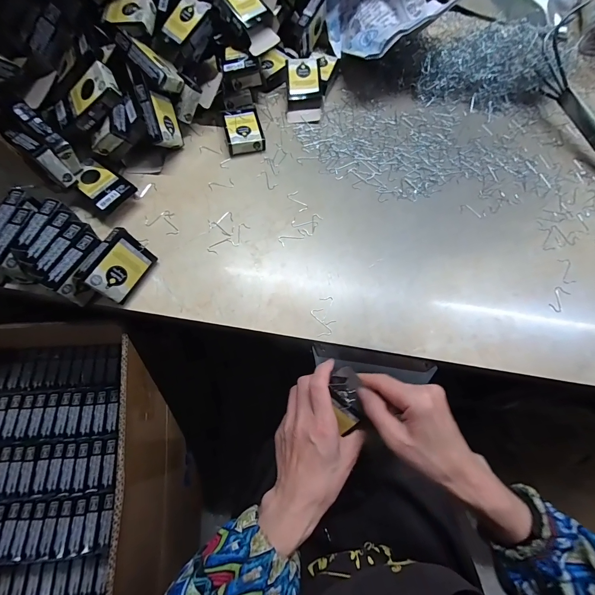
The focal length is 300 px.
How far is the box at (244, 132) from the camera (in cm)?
46.0
